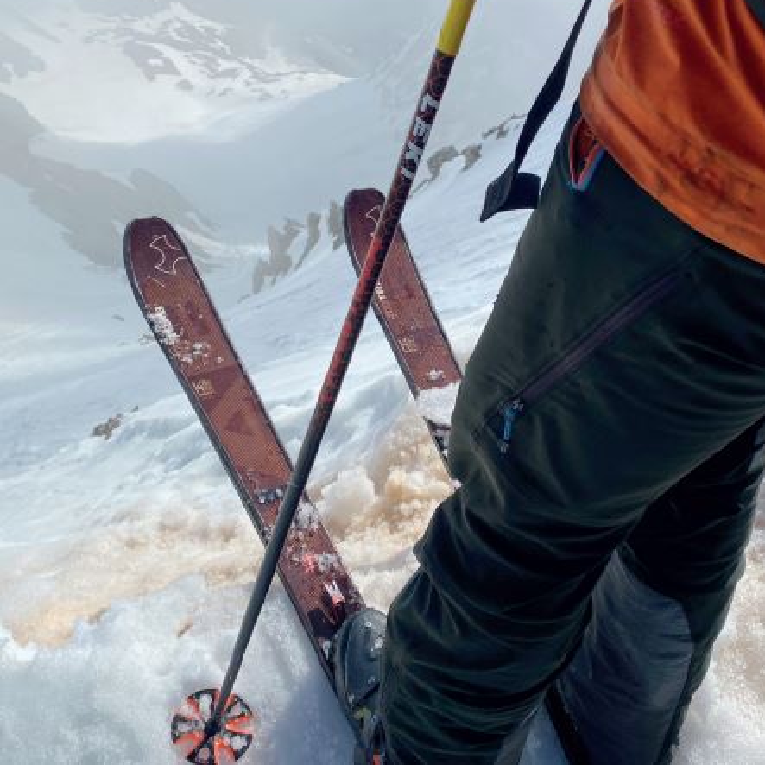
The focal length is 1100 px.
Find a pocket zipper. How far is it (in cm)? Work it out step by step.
Location: (586, 349)
Edge pixels: (499, 436), (689, 254)
Span in the image = √((689 - 499)² + (436 - 254)²) = 263 px
Physical span ≈ 18.2 cm
Depth = focal length · physical span / span in the image = 1100 · 18.2 / 263 = 76.1 cm
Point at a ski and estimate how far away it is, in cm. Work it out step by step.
Location: (427, 370)
Edge pixels: (360, 194), (582, 764)
Span in the image = √((582 - 360)² + (764 - 194)²) = 612 px
Physical span ≈ 94.9 cm
Depth = focal length · physical span / span in the image = 1100 · 94.9 / 612 = 170.6 cm
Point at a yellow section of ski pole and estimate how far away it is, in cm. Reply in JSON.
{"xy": [456, 19], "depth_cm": 92.7}
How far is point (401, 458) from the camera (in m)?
1.605
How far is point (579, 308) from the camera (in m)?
0.766
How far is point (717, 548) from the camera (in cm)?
101.7
